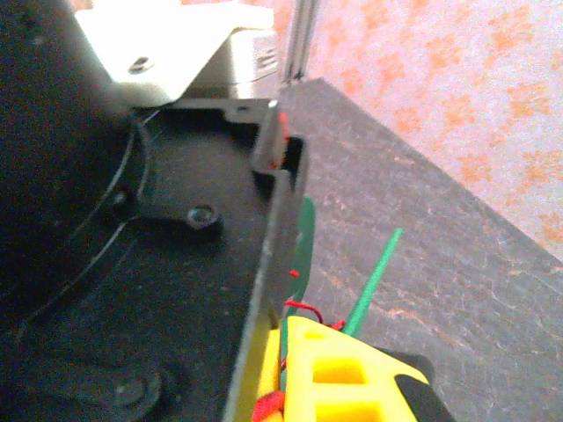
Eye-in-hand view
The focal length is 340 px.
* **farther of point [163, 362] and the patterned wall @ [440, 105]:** The patterned wall @ [440, 105].
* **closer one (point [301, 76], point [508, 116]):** Point [508, 116].
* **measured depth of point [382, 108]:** 0.647 meters.
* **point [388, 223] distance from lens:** 0.491 meters.
